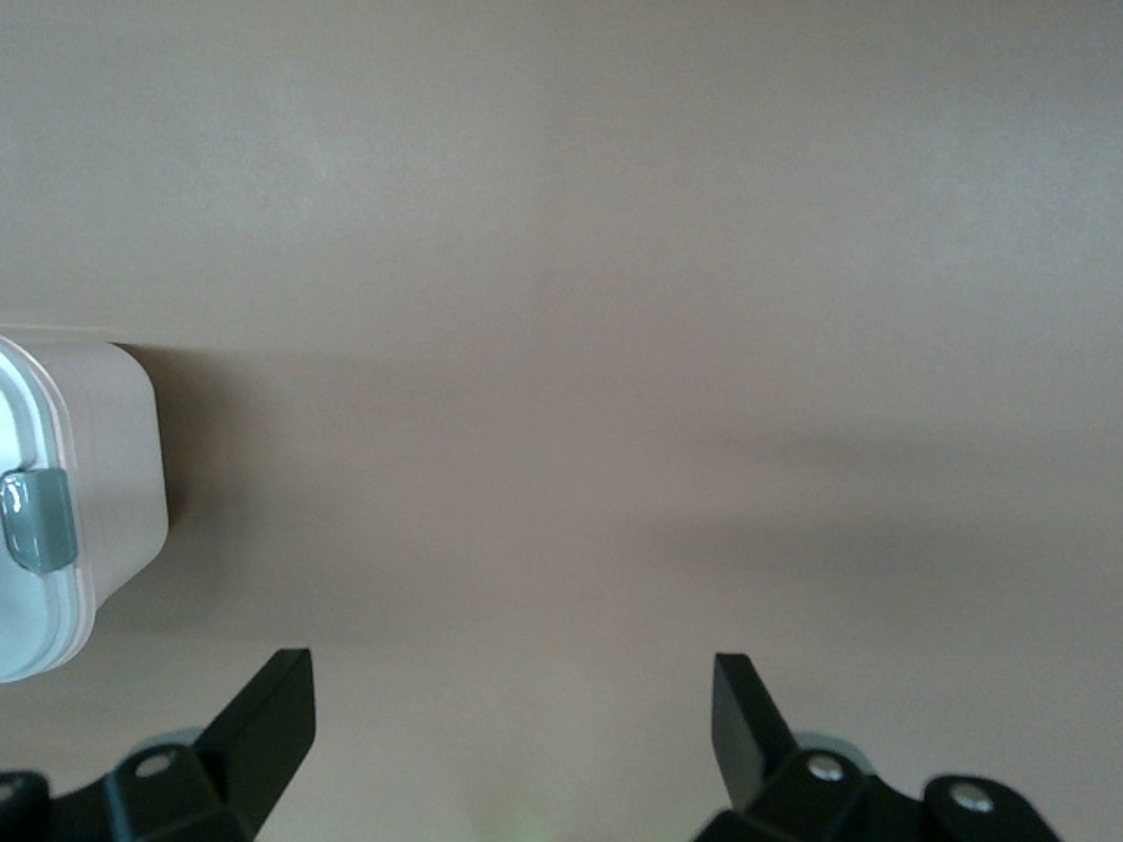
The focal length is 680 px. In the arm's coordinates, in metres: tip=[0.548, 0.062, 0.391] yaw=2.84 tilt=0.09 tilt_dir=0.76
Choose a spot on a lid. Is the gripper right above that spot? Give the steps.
Lid: at (44, 606)
Spot straight below the gripper: (568, 404)
Error right in the picture ≈ -0.331 m
Error up in the picture ≈ -0.101 m
Picture right, in the arm's axes = (cos(yaw), sin(yaw)) = (cos(2.84), sin(2.84)) = (-0.955, 0.297)
Picture up, in the arm's axes = (-sin(yaw), cos(yaw)) = (-0.297, -0.955)
Move = error right × picture right + error up × picture up = -0.331 × (-0.955, 0.297) + (-0.101) × (-0.297, -0.955) = (0.346, -0.002) m
Target = tip + move = (0.548, 0.062) + (0.346, -0.002) = (0.894, 0.060) m
Length of the move = √(0.346² + (-0.002)²) = 0.346 m
Lined up (within 0.02 m)? 0.346 ≥ 0.02, so no
